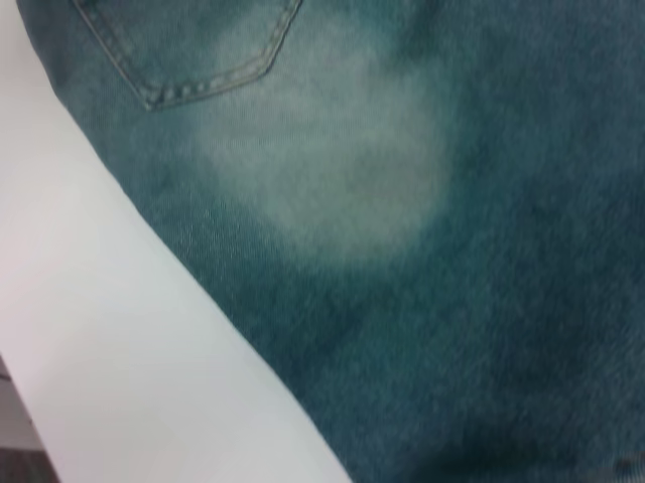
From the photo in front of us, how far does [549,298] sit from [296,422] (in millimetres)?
103

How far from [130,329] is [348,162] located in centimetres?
12.4

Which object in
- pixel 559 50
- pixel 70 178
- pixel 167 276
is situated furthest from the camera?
pixel 70 178

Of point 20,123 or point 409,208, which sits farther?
point 20,123

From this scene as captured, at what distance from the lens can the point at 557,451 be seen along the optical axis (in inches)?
7.73

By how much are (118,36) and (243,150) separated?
12.4 cm

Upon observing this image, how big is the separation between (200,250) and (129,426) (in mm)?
80

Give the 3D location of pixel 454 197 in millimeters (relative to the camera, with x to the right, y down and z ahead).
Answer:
(48, -18, 237)

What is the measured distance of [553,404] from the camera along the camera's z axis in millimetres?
200

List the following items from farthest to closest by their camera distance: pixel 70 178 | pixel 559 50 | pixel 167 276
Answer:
pixel 70 178 → pixel 167 276 → pixel 559 50

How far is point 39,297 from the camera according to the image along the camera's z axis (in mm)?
307

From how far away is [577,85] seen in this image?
22.9 cm

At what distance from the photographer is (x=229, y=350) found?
25.4 cm

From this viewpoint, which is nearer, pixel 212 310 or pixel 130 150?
pixel 212 310

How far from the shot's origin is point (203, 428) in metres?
0.247

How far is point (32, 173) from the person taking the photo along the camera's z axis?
0.341 meters

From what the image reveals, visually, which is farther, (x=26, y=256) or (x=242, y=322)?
(x=26, y=256)

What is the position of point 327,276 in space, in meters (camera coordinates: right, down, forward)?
(-0.001, 0.013, 0.246)

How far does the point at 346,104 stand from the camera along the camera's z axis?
273mm

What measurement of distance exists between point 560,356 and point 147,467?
16.7cm

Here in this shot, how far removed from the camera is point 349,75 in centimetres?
27.8

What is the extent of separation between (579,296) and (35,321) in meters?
0.249

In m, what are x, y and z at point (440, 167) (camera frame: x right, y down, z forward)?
(0.045, -0.030, 0.243)
